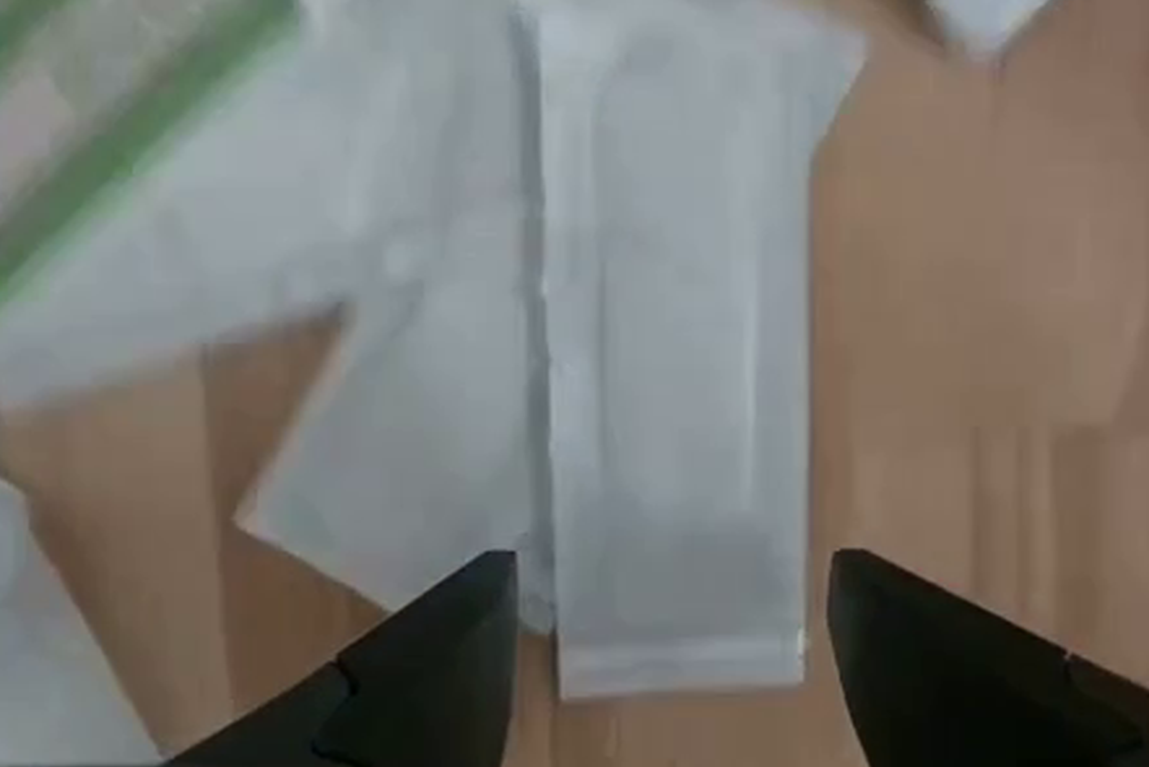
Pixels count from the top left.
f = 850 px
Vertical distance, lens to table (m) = 0.115
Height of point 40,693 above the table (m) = 0.000
